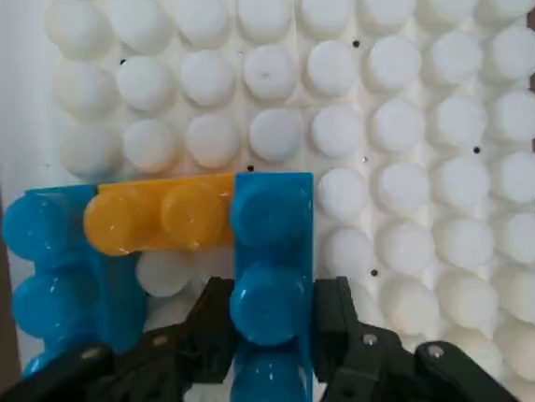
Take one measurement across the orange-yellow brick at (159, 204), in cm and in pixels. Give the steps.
Real span ≈ 3.0 cm
Edge pixels: (157, 179), (163, 249)
Span in pixels = √((163 - 157)² + (249 - 179)²) = 70 px
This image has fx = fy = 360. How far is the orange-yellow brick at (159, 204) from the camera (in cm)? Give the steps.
Distance from the camera = focal length · real span / span in pixels = 360 · 3.0 / 70 = 15.4 cm
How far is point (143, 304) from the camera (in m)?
0.186
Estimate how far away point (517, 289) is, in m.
0.188
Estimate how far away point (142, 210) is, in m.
0.145
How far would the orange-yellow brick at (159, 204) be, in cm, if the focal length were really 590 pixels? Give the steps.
Distance from the camera = focal length · real span / span in pixels = 590 · 3.0 / 70 = 25.3 cm
